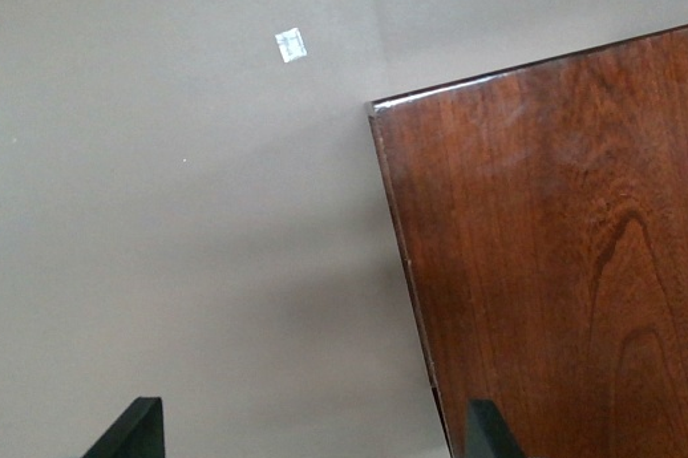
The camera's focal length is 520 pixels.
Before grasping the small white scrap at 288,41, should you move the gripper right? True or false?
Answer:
False
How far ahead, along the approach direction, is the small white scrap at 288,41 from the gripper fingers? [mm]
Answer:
370 mm
